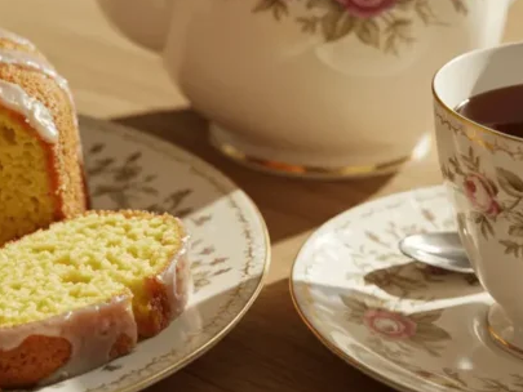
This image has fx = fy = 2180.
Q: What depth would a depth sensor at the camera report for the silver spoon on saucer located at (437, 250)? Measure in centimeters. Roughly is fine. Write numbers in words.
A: Sixty-three centimetres.
